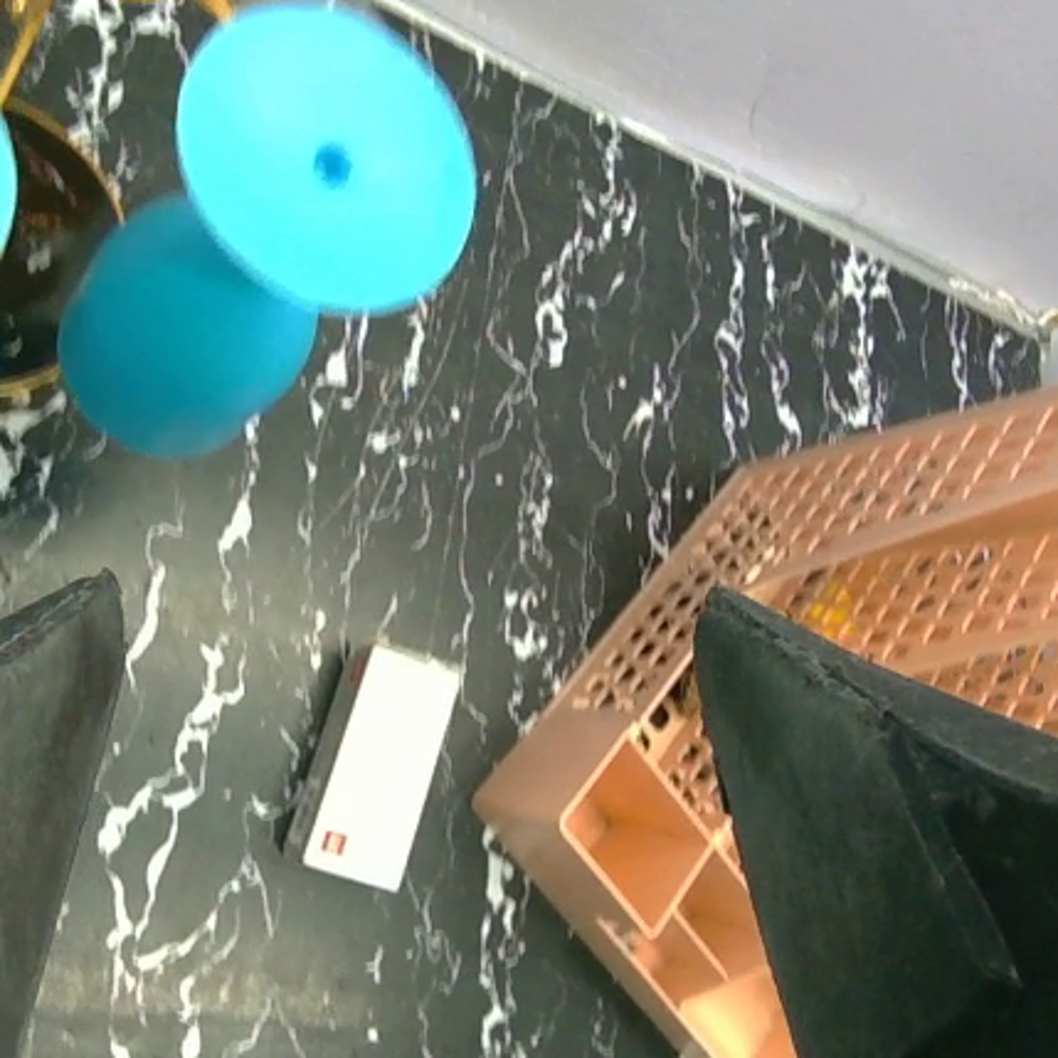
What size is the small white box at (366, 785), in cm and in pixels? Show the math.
Physical span ~ 11.4 cm
Opposite edges: (339, 873), (407, 652)
Apparent span = sqrt((407 - 339)**2 + (873 - 652)**2) = 231 px
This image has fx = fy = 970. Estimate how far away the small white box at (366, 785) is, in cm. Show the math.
Distance from the camera = focal length * physical span / apparent span = 970 * 11.4 / 231 = 47.9 cm
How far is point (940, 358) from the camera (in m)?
0.830
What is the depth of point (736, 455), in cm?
69.6
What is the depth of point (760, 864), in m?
0.119
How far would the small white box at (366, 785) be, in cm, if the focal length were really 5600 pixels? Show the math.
Distance from the camera = focal length * physical span / apparent span = 5600 * 11.4 / 231 = 276.4 cm
